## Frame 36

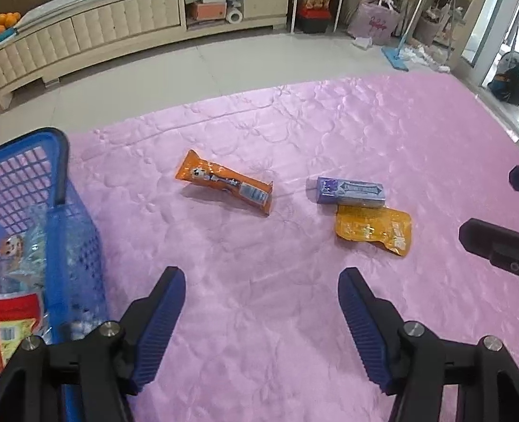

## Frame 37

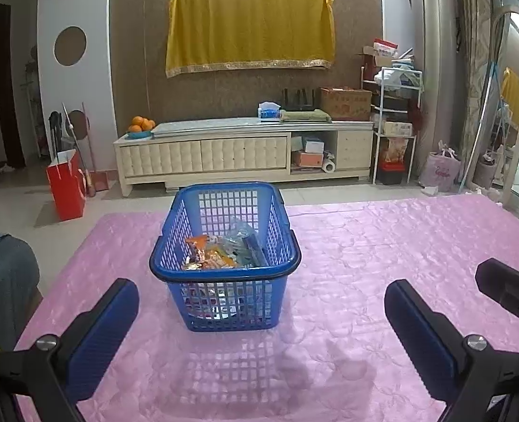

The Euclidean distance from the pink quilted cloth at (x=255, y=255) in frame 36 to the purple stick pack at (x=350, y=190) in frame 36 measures 125mm.
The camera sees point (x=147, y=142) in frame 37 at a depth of 1671mm.
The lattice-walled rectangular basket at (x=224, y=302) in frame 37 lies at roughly 343mm from the camera.
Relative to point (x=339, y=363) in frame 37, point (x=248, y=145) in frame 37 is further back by 1431mm.
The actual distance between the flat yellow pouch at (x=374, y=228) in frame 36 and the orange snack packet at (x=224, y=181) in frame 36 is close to 168mm.
